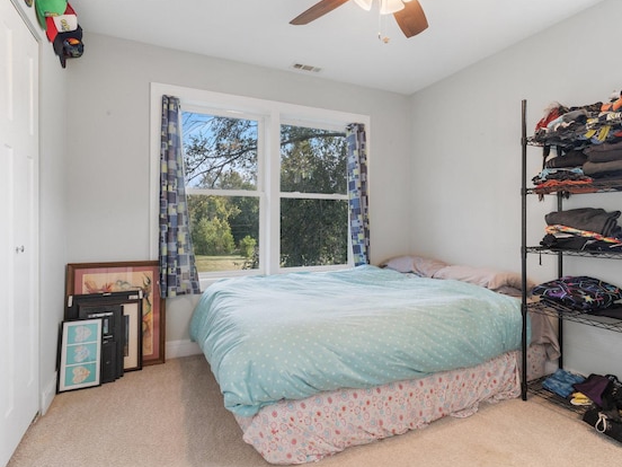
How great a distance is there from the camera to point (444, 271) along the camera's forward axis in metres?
3.19

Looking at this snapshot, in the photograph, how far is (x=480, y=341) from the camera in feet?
6.93

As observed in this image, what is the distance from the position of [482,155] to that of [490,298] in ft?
4.78

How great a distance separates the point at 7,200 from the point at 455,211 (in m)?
3.39

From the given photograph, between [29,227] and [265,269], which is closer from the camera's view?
[29,227]

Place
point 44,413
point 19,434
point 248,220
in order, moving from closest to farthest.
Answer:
point 19,434 → point 44,413 → point 248,220

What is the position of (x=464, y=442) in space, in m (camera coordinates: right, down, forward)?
(0.79, 1.08, 1.85)

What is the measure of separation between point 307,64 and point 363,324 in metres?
2.57

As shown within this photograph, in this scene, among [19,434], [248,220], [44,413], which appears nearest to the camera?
[19,434]

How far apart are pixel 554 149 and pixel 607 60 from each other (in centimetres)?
61

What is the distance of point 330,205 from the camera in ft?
13.1

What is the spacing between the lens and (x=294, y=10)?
254 centimetres

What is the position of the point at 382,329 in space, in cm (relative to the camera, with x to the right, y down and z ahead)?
(37, 50, 187)

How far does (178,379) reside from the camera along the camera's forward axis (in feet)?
8.79

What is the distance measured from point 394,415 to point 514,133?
241 centimetres

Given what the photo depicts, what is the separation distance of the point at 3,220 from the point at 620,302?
3.39 metres

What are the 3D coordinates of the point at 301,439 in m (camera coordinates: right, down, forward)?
(-0.04, 0.96, 1.69)

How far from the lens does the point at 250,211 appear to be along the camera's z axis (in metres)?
3.59

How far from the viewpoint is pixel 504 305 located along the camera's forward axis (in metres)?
2.34

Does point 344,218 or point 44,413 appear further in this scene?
point 344,218

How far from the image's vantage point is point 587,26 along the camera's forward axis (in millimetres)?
2446

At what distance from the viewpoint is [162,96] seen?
307 cm

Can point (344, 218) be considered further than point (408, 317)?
Yes
